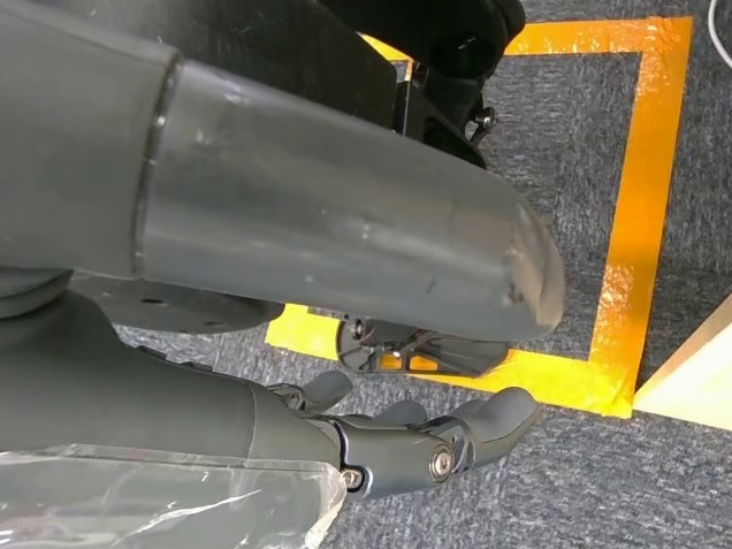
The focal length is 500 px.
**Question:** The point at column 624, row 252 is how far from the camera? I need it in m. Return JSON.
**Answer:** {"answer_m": 0.713}

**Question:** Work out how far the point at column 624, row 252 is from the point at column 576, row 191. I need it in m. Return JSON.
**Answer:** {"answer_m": 0.128}

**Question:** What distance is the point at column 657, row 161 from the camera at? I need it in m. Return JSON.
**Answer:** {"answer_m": 0.740}

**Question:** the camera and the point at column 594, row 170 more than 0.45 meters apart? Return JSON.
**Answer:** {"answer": true}

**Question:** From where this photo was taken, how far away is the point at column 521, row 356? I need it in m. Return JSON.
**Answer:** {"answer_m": 0.719}

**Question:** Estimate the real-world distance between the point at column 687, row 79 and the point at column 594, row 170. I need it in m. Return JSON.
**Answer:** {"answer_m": 0.214}

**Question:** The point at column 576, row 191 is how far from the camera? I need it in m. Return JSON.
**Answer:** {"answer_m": 0.775}

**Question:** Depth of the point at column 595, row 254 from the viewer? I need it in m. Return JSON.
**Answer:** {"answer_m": 0.728}

